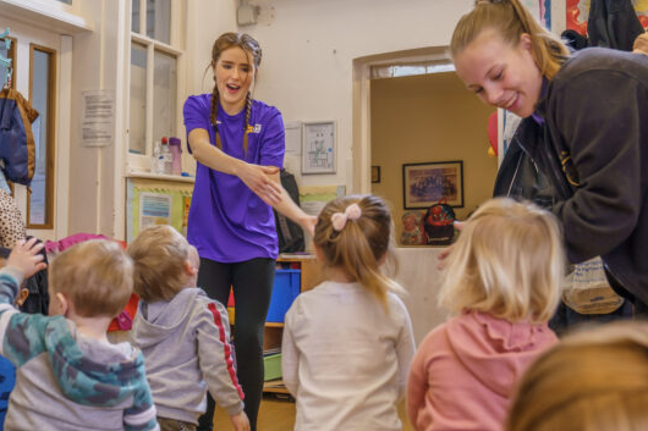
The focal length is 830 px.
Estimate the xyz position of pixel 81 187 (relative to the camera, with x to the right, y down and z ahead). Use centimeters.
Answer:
(-127, -15, 434)

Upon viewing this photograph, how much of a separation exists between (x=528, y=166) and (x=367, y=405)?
3.87ft

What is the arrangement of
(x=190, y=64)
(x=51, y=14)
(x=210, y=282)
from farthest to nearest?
(x=190, y=64) → (x=51, y=14) → (x=210, y=282)

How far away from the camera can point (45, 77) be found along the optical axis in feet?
14.2

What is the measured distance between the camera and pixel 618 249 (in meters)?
1.56

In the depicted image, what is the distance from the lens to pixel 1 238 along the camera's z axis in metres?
3.38

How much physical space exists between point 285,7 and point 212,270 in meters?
3.03

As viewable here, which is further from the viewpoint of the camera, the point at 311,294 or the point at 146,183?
the point at 146,183

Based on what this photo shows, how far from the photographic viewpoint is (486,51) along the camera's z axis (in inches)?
63.3

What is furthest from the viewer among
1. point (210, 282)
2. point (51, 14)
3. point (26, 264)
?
point (51, 14)

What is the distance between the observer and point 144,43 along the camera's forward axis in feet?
15.7

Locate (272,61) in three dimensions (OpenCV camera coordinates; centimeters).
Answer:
(-34, -100, 539)

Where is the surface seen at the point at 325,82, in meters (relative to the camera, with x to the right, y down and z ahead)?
(0.01, -0.84, 5.20)

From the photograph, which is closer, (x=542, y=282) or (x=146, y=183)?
(x=542, y=282)

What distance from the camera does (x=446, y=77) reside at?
750 cm

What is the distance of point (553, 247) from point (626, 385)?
0.96 metres

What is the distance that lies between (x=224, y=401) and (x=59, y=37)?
298 cm

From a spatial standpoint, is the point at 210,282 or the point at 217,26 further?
the point at 217,26

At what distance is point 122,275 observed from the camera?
1.63 m

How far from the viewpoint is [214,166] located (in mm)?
2676

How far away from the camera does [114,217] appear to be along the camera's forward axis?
14.0ft

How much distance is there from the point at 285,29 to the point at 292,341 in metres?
3.82

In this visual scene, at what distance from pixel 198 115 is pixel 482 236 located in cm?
161
